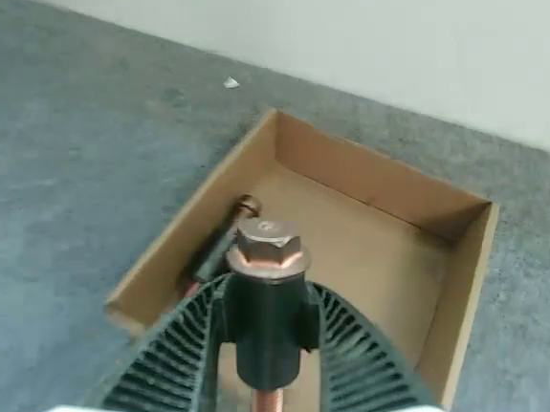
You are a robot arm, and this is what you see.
What's farther from the viewpoint: pixel [277, 348] or pixel [287, 140]? Format: JSON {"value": "pixel [287, 140]"}
What's farther from the viewpoint: pixel [164, 94] or the cardboard box @ [389, 181]? Format: JSON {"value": "pixel [164, 94]"}
What's farther from the viewpoint: pixel [347, 401] or pixel [214, 319]? Format: JSON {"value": "pixel [214, 319]"}
What's farther from the viewpoint: pixel [364, 210] or pixel [299, 115]? Format: JSON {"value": "pixel [299, 115]"}
How far off is the cardboard box @ [389, 181] from pixel [364, 210] (cm)? Format: JSON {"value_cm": 3.1}
